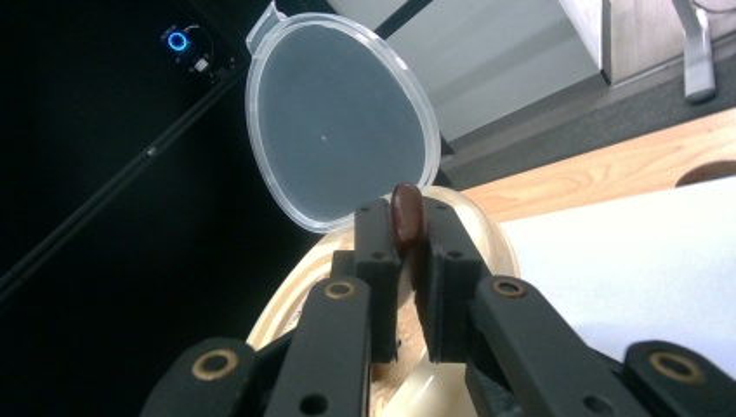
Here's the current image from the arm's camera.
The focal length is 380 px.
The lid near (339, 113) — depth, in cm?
About 22.4 cm.
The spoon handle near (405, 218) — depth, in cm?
About 9.4 cm.
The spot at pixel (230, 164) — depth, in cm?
About 131.1 cm.
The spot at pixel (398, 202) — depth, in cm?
About 9.9 cm.
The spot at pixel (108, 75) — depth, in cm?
About 113.0 cm.
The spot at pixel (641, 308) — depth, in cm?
About 24.7 cm.
